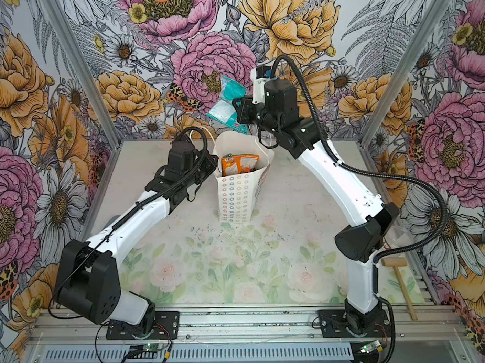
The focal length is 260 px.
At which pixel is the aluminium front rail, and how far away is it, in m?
(190, 336), 0.748 m
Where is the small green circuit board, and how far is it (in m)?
(154, 347), 0.720 m
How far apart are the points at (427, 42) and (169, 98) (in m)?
0.959
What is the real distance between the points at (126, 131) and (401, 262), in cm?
122.6
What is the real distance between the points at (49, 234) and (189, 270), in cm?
45.2
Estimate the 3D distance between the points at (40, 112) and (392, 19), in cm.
115.9
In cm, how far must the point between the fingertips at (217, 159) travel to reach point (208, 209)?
25.1
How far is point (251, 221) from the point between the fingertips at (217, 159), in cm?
28.6
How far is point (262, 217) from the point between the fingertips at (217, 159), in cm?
30.3
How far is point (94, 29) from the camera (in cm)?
88.5
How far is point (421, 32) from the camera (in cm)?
87.2
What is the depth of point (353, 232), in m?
0.507
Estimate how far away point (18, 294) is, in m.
0.697
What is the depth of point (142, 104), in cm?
112.7
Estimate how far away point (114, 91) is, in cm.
106.7
